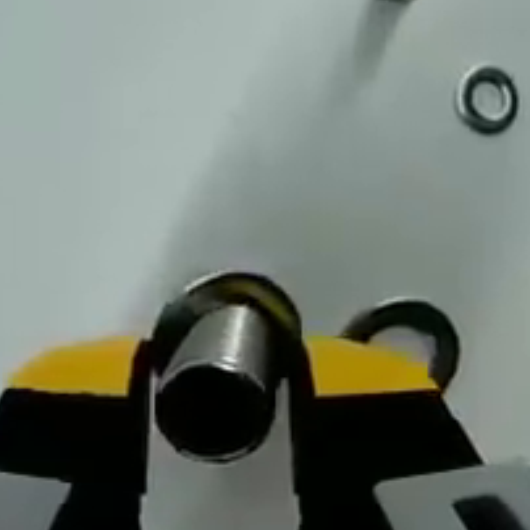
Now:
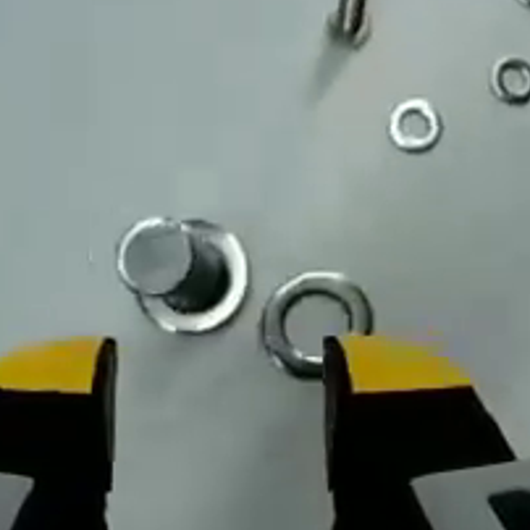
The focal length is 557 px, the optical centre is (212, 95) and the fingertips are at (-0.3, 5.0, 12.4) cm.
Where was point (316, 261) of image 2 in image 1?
[392, 273]
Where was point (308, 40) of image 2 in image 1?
out of view
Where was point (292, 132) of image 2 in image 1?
[345, 113]
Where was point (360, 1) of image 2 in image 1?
out of view
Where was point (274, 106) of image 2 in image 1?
[317, 80]
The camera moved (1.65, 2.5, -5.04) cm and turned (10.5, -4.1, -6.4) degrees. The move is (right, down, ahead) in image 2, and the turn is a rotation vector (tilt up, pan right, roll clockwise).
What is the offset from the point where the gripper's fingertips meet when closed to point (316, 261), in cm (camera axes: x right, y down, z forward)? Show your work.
Match in image 1: (392, 273)
Lens distortion: significant, but it mostly cancels in the depth
With the camera's turn undone = (392, 273) rotated by (-10.5, 4.1, 6.4) degrees = (425, 425)
Parallax in y = 425 - 261 = 164 px
Pixels from centre = 425 - 95 = 330 px
Depth = (focal length · move down - pixels from centre · move ahead) / parallax = (557 · 2.5 - 330 · (-5.04)) / 164 = (1392.5 - (-1663.2)) / 164 = 3055.7 / 164 = 18.6 cm
Right of the camera ≈ 3.6 cm
Down from the camera ≈ 5.8 cm
Offset = (right, down, depth) - fingertips = (3.6, 5.8, 18.6) - (-0.3, 5.0, 12.4) = (3.9, 0.8, 6.2) cm
Would closing now pinch that exact spot? no
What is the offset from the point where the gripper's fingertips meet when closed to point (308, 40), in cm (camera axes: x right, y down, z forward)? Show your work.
Match in image 1: out of view, so can't triangulate
Depth ≈ 20.9 cm
Right of the camera = (x - centre x) · depth / focal length = (308 - 212) · 20.9 / 557 = 3.6 cm
Down from the camera = (y - centre y) · depth / focal length = (40 - 95) · 20.9 / 557 = -2.1 cm
Offset = (right, down, depth) - fingertips = (3.6, -2.1, 20.9) - (-0.3, 5.0, 12.4) = (3.9, -7.1, 8.5) cm
Would closing now pinch that exact spot? no
